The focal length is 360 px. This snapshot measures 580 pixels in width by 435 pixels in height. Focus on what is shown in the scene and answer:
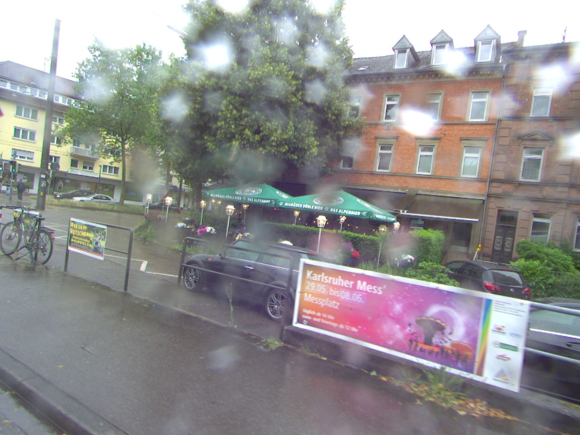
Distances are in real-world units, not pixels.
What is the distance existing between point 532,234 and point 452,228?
4394 mm

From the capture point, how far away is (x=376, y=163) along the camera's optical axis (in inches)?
1021

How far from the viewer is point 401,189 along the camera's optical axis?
81.8ft

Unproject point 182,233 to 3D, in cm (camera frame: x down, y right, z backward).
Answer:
(70, -487, -1673)

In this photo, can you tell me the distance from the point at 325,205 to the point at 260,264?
7043mm

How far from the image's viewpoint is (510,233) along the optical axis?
21.6 m

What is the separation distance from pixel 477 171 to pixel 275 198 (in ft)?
47.9

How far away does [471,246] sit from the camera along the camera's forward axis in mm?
22549

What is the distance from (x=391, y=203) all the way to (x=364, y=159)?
4.41 metres

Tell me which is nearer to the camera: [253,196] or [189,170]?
[253,196]

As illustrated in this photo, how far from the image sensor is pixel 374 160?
26.0 m

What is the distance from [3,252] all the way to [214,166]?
46.8 feet

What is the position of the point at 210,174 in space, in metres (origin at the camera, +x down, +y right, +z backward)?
(-2.46, -4.69, -21.87)

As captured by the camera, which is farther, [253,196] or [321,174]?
[321,174]

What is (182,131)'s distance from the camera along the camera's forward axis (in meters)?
21.3

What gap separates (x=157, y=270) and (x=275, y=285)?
18.0 ft

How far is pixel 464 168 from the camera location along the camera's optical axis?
76.2 ft

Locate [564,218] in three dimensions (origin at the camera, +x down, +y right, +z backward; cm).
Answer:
(7, 1544, -2014)

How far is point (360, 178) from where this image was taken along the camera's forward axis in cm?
2651

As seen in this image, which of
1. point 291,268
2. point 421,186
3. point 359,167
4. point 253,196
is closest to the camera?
point 291,268

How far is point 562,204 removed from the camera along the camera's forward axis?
20.2 metres

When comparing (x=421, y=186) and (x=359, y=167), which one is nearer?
(x=421, y=186)

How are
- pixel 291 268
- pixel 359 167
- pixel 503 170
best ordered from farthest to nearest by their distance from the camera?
pixel 359 167, pixel 503 170, pixel 291 268
